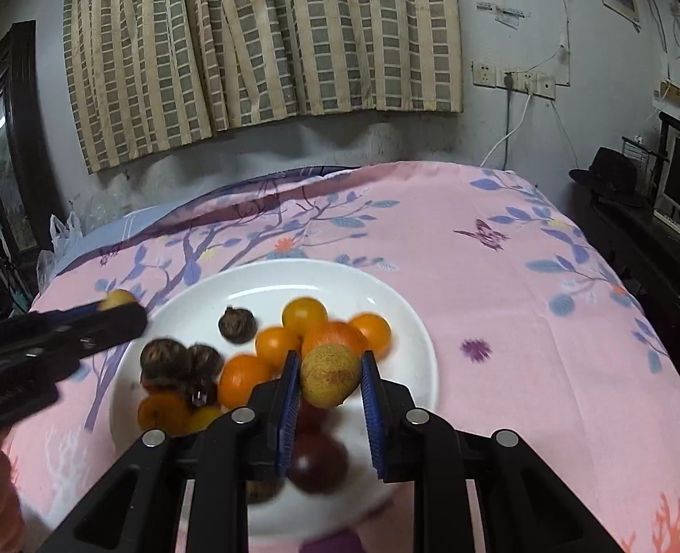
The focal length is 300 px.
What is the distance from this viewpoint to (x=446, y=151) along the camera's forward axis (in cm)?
91.0

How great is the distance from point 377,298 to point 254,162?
89.3 cm

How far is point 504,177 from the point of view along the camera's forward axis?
0.476 meters

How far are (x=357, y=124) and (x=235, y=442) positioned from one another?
38.77 inches

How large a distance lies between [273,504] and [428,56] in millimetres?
954

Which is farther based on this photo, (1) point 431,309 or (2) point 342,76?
(2) point 342,76

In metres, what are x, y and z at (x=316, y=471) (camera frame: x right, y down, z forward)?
(-0.011, 0.102, 0.133)

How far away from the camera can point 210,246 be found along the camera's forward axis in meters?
0.387

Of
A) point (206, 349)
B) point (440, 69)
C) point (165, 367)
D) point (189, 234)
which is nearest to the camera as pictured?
point (165, 367)

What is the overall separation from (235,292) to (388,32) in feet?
2.457

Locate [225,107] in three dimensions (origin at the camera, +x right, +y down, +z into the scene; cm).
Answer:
(-33.6, -50.5, 73.9)

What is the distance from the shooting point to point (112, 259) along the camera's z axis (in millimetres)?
405

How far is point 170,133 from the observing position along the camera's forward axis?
782mm

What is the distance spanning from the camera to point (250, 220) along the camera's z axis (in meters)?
0.468

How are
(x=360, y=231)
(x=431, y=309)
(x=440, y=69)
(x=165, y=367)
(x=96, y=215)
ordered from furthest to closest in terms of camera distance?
(x=96, y=215) → (x=440, y=69) → (x=360, y=231) → (x=431, y=309) → (x=165, y=367)

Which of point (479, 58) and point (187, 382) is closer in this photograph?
point (187, 382)

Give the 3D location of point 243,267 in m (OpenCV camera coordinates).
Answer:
(-0.100, -0.009, 0.300)

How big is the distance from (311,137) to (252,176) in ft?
0.839

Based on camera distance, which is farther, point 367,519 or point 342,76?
point 342,76

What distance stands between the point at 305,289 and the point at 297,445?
0.553ft

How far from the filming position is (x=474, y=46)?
681 mm

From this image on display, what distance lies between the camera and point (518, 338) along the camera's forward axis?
22.2 centimetres

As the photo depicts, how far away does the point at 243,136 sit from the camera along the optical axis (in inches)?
35.94
